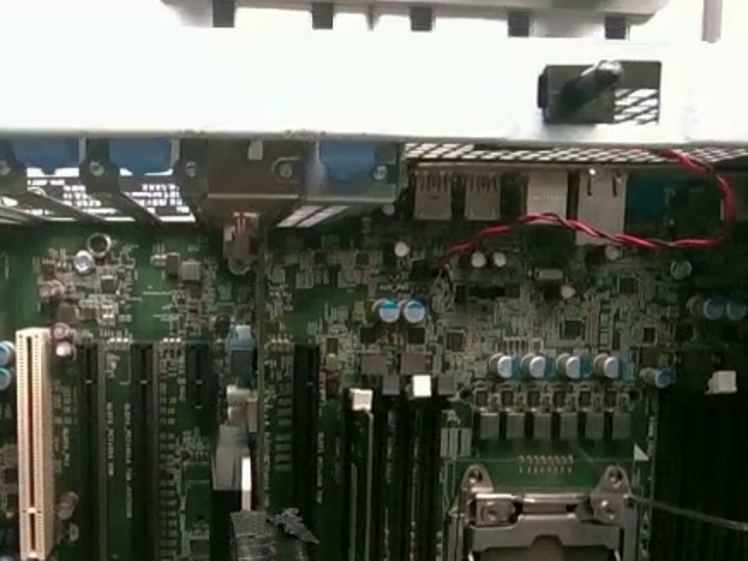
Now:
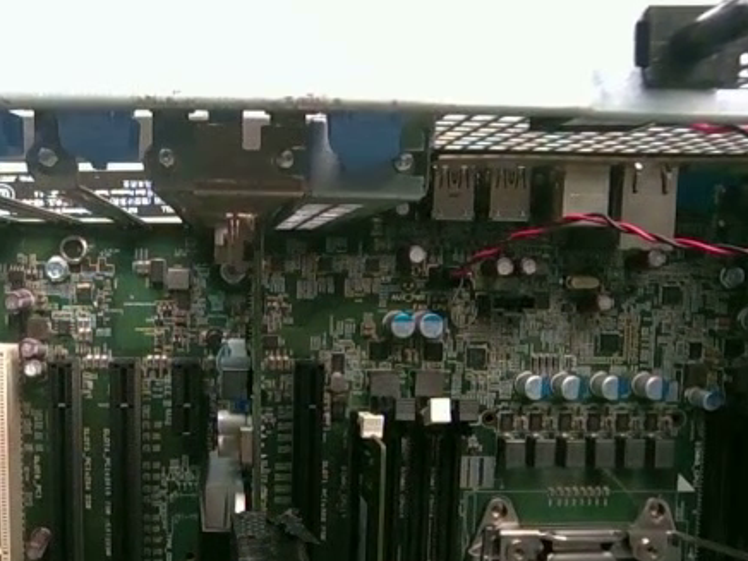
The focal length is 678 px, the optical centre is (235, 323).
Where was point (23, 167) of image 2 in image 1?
[75, 175]
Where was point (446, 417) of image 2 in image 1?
[427, 392]
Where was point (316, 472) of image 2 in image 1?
[313, 442]
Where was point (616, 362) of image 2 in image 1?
[579, 345]
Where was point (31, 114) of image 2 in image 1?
[84, 138]
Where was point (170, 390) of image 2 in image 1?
[184, 369]
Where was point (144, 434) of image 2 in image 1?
[161, 409]
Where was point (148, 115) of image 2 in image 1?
[177, 139]
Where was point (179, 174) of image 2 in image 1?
[200, 182]
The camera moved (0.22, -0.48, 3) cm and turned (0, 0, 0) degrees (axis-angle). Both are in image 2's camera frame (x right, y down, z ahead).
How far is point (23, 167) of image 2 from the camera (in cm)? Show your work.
Same point in image 1: (75, 175)
Lens distortion: small
With the camera's turn undone = (75, 175) rotated by (0, 0, 0) degrees = (75, 175)
Parallax in x = 75 - 23 = 52 px
Pixels from centre = 75 - 235 = -160 px
Depth = (focal length × move right - pixels from centre × move ahead) / parallax = (678 × 0.22 - (-160) × 3) / 52 = (149.16 - (-480)) / 52 = 629.16 / 52 = 12.1 cm
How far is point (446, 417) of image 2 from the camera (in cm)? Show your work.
Same point in image 1: (427, 392)
Lens distortion: small
With the camera's turn undone = (427, 392) rotated by (0, 0, 0) degrees = (427, 392)
Parallax in y = 392 - 417 = -25 px
Pixels from centre = 392 - 323 = 69 px
Depth = (focal length × move down - pixels from centre × move ahead) / parallax = (678 × (-0.48) - 69 × 3) / (-25) = (-325.44 - 207) / (-25) = -532.44 / (-25) = 21.3 cm
